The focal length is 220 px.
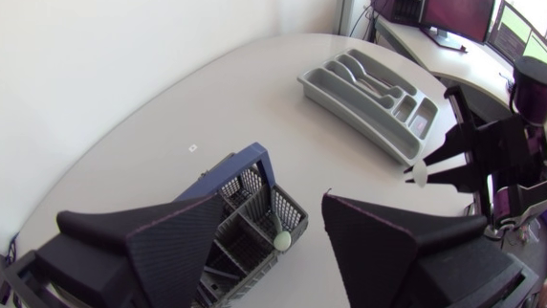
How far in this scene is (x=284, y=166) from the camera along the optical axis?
44.7 cm

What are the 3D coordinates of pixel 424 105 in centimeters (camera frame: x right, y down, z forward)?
(45.7, -13.9, 53.0)

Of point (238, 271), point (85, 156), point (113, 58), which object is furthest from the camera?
point (85, 156)

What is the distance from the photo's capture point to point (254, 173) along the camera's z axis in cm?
31.0

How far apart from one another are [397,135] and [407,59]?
48.5cm

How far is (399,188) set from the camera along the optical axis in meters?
0.41

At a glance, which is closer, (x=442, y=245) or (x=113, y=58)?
(x=442, y=245)

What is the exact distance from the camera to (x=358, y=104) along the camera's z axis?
52.3 centimetres

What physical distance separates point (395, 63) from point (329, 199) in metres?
0.82

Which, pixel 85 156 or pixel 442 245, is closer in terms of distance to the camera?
pixel 442 245

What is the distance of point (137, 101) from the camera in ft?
1.84

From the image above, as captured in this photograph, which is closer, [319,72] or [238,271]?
[238,271]

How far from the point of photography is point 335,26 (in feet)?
2.63

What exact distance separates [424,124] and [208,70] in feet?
2.25

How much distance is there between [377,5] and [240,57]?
98.6 cm

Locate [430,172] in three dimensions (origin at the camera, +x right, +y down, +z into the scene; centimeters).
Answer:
(38.1, 5.0, 42.5)

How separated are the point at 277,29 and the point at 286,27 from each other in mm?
63

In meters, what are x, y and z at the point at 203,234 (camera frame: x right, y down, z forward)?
(-0.029, 0.033, 0.082)

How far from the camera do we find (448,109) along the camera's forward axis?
55.0 cm

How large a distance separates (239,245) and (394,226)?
1.101ft

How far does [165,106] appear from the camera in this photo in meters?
0.56

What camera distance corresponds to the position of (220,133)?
50.2cm

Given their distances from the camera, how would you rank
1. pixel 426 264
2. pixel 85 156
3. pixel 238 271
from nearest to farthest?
1. pixel 426 264
2. pixel 238 271
3. pixel 85 156
